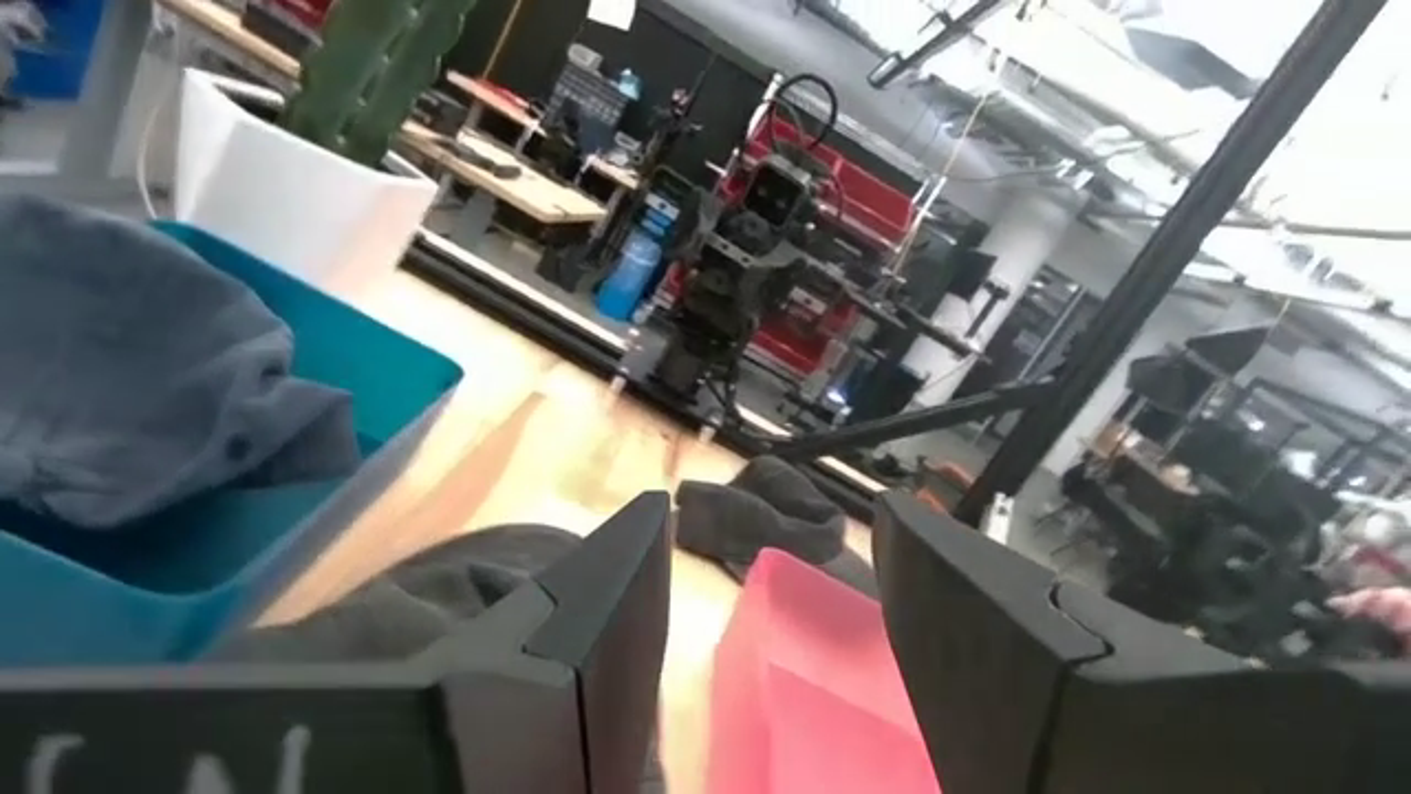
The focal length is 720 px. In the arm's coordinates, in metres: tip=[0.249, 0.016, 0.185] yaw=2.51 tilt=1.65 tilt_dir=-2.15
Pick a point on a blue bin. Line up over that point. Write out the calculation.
Blue bin: pixel (128, 596)
Where the gripper would land: below the image
Gap right in the image ≈ -0.122 m
Gap up in the image ≈ 0.077 m
Image right, in the arm's axes = (cos(yaw), sin(yaw)) = (cos(2.51), sin(2.51)) = (-0.807, 0.590)
Image up, in the arm's axes = (-sin(yaw), cos(yaw)) = (-0.590, -0.807)
Move = gap right · image right + gap up · image up = -0.122 · (-0.807, 0.590) + 0.077 · (-0.590, -0.807) = (0.053, -0.134) m
New position = tip + move = (0.249, 0.016) + (0.053, -0.134) = (0.302, -0.118) m
Length of the move = √(0.053² + (-0.134)²) = 0.144 m
Lined up to begin with (within 0.02 m)? 0.144 ≥ 0.02, so no
